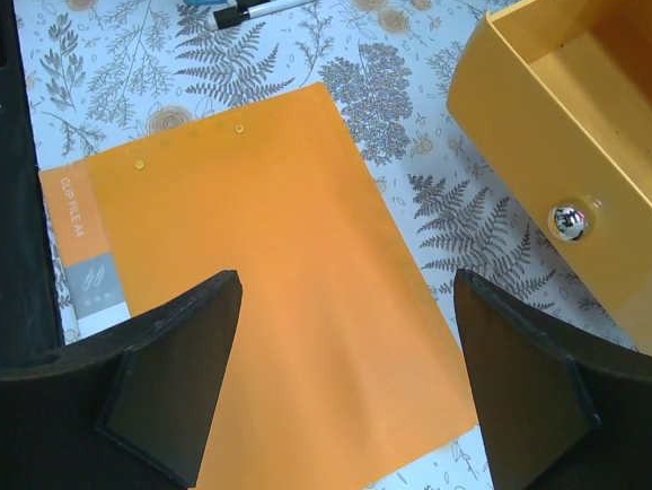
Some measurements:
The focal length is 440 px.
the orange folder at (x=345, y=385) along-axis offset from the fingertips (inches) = 1.4
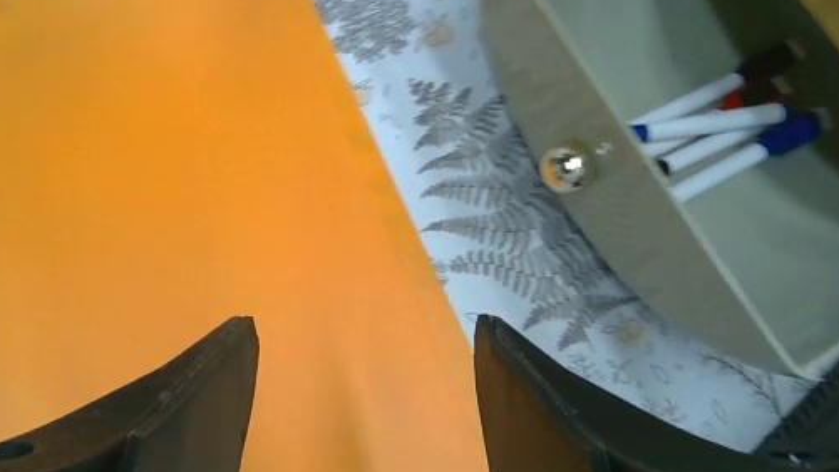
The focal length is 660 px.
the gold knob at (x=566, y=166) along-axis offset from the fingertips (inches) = 4.6
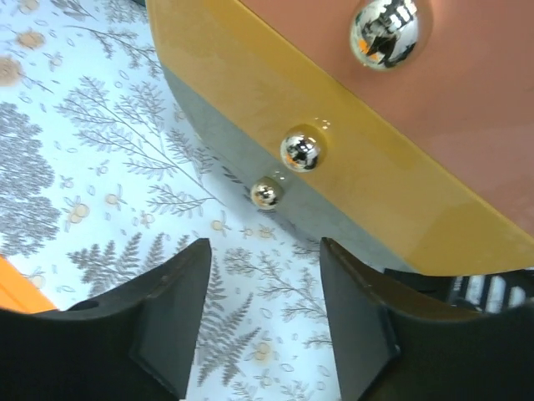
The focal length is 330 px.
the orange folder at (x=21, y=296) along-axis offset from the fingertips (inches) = 0.6
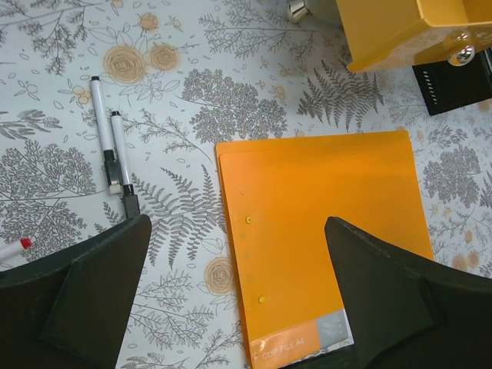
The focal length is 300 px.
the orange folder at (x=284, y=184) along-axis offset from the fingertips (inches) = 5.8
